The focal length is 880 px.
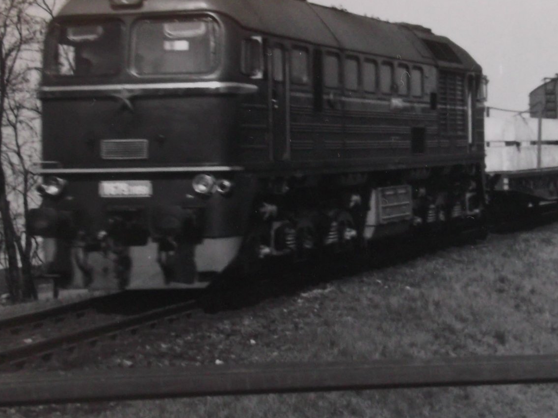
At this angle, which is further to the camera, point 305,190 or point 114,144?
point 305,190

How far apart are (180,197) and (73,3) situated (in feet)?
8.75

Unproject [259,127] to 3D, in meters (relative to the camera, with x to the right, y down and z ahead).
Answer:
(-0.22, -0.92, 9.85)

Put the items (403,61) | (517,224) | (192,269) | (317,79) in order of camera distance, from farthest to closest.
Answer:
(517,224)
(403,61)
(317,79)
(192,269)

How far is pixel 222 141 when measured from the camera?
9251 millimetres

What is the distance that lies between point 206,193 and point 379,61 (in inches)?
179

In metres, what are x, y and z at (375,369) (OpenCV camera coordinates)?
(0.30, 0.50, 2.77)

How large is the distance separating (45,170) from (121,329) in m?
2.22

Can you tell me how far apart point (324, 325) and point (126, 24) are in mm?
3876

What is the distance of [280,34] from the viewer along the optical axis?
10291 millimetres

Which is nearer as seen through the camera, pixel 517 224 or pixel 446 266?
pixel 446 266

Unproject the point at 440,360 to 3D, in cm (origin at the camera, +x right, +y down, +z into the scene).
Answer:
(52, 49, 284)

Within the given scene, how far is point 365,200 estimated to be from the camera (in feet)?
41.5

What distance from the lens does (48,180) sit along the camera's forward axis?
9809mm

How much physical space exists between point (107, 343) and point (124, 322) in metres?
0.79

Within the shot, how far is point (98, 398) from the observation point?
273cm

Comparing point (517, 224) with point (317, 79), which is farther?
point (517, 224)

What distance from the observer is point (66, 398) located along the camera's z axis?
269cm

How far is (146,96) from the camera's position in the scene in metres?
9.44

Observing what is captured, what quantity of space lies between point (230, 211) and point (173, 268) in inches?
33.2

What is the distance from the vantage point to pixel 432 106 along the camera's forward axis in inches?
566

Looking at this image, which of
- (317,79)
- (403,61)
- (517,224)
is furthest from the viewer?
(517,224)

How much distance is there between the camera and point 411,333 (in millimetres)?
9444
